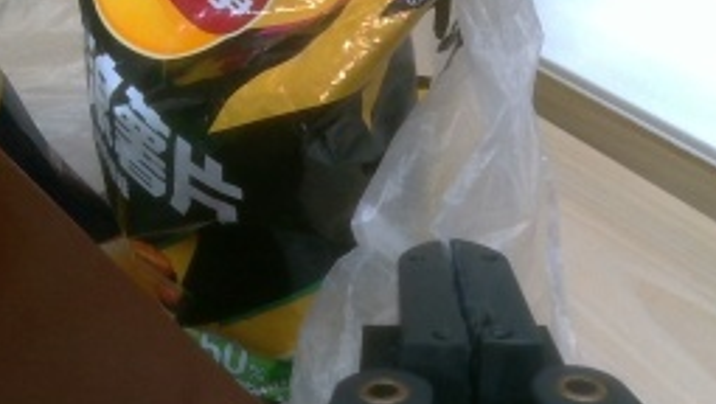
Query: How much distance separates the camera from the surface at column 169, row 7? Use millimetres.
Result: 145 mm.
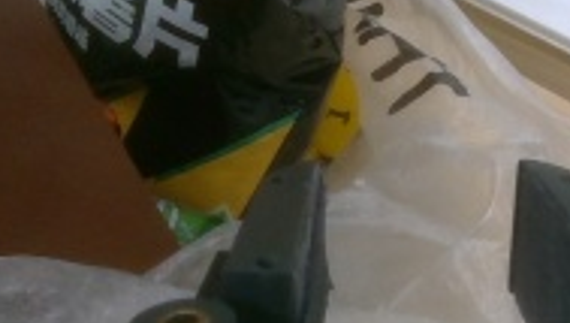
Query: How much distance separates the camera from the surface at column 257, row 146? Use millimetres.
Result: 197 mm.
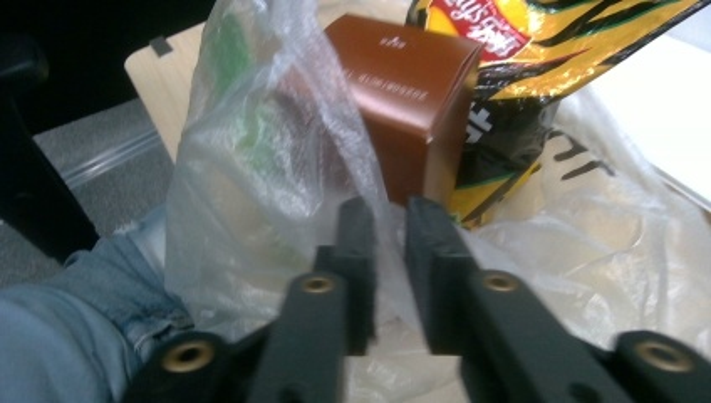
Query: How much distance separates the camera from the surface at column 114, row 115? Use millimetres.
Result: 1409 mm.
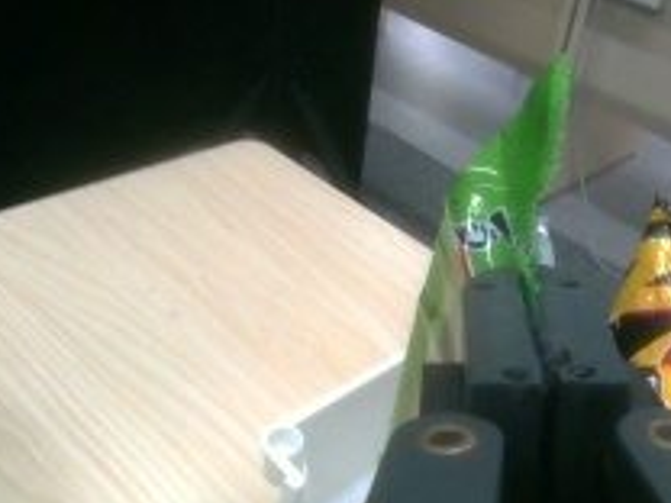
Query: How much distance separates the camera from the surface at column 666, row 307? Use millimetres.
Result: 296 mm.
